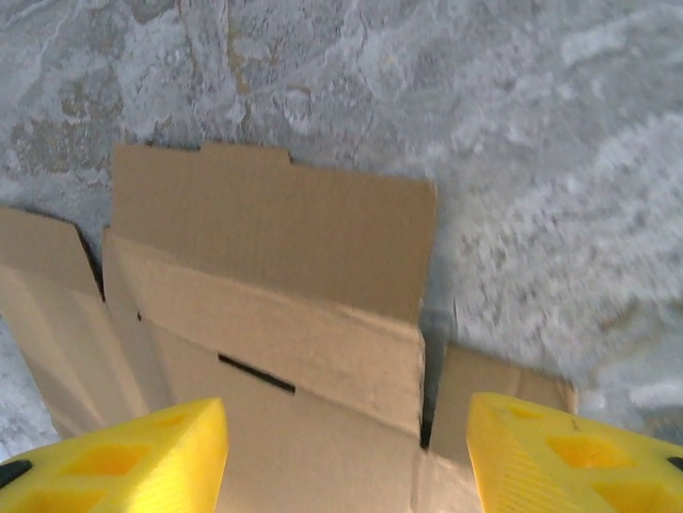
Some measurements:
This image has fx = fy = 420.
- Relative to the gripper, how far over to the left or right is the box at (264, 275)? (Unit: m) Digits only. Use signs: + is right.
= -0.029
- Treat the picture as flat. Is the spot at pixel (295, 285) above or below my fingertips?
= above
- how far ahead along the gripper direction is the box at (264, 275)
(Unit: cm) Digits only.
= 6.1
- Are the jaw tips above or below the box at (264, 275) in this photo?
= below
